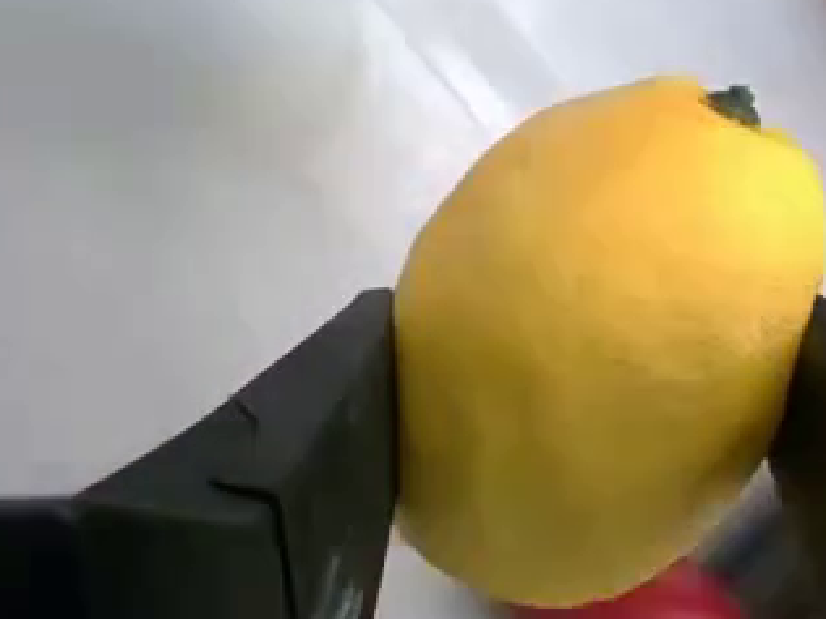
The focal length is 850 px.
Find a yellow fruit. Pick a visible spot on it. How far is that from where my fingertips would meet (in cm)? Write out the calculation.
Where the fingertips would meet: at (580, 330), depth ≈ 10.9 cm
Yellow fruit: at (607, 285), depth ≈ 8.1 cm
Forward = object depth - fingertip depth = 8.1 - 10.9 = -2.8 cm
Right of the fingertips ≈ 0.0 cm
Down from the fingertips ≈ -0.9 cm
Distance = sqrt(forward^2 + right^2 + down^2) = sqrt((-2.8)^2 + 0.0^2 + (-0.9)^2) = 2.9 cm
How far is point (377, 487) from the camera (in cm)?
9.0
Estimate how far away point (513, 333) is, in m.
0.082
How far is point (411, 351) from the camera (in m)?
0.091
